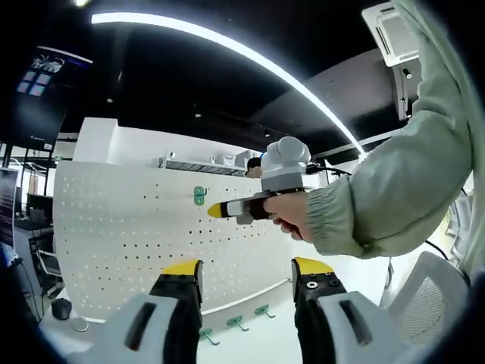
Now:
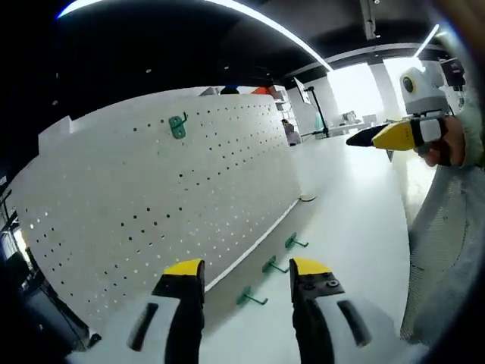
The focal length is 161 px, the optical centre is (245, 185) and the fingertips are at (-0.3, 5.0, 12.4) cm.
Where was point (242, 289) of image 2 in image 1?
[204, 329]
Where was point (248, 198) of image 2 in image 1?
[238, 266]
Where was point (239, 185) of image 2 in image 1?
[235, 253]
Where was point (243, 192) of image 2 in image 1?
[236, 260]
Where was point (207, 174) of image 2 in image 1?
[210, 238]
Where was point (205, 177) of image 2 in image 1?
[209, 239]
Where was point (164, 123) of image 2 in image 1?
[190, 189]
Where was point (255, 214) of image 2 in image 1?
[240, 280]
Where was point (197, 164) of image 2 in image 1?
[205, 228]
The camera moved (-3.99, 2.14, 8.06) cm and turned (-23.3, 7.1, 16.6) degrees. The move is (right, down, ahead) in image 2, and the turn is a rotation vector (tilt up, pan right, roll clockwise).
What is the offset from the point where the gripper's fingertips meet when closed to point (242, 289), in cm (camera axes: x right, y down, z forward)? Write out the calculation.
Same point in image 1: (204, 329)
Lens distortion: too large to triangulate
Depth by eye ≈ 26.1 cm
Right of the camera ≈ -0.6 cm
Down from the camera ≈ 19.8 cm
From the fingertips = (right, down, depth) - fingertips = (-0.6, 19.8, 26.1) - (-0.3, 5.0, 12.4) = (-0.3, 14.8, 13.7) cm
Would the fingertips close on that exact spot? no
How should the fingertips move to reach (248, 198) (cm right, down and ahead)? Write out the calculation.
Same point in image 1: (238, 266)
Lens distortion: too large to triangulate
Depth by eye ≈ 37.1 cm
Right of the camera = (x - centre x) × depth / focal length = (248 - 245) × 37.1 / 161 = 0.7 cm
Down from the camera = (y - centre y) × depth / focal length = (198 - 185) × 37.1 / 161 = 3.0 cm
From the fingertips = (right, down, depth) - fingertips = (0.7, 3.0, 37.1) - (-0.3, 5.0, 12.4) = (1.0, -2.0, 24.7) cm
Would the fingertips close on that exact spot? no
